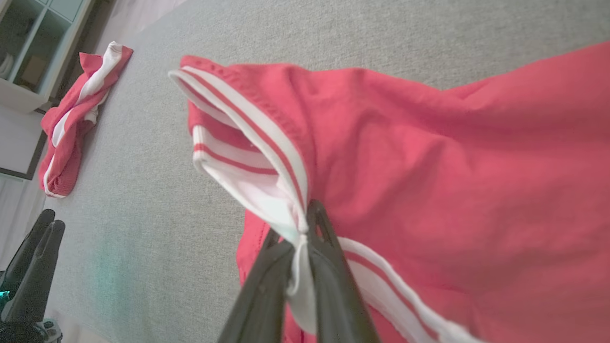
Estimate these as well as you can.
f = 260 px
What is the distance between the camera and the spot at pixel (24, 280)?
191 mm.

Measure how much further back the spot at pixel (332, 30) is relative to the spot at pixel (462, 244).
92 mm.

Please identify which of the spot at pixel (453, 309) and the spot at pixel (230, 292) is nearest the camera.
The spot at pixel (453, 309).

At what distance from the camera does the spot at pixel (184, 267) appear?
222 mm.

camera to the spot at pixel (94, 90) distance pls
389 mm.

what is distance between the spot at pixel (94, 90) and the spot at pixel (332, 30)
388 mm.

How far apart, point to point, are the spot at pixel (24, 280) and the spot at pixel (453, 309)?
304 mm.

